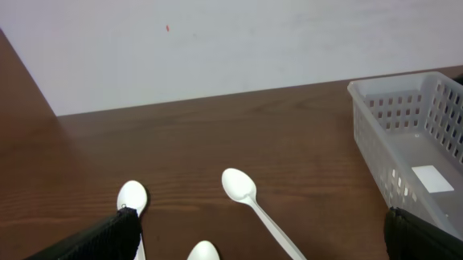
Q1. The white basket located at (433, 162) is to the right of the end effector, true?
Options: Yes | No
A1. Yes

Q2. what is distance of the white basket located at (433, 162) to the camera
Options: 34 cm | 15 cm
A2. 34 cm

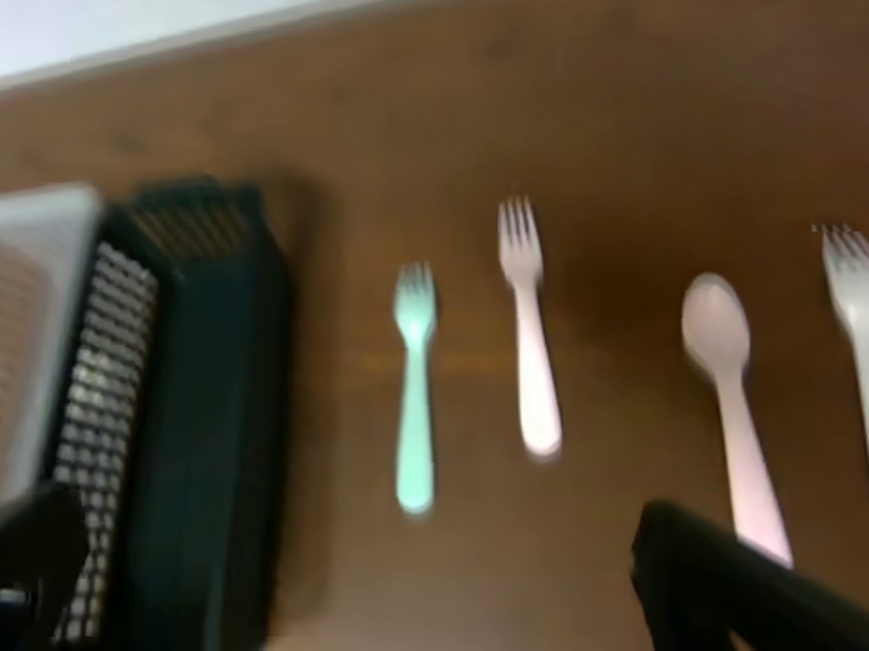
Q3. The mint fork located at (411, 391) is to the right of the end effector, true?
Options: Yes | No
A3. Yes

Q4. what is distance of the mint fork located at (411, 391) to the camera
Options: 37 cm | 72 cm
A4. 37 cm

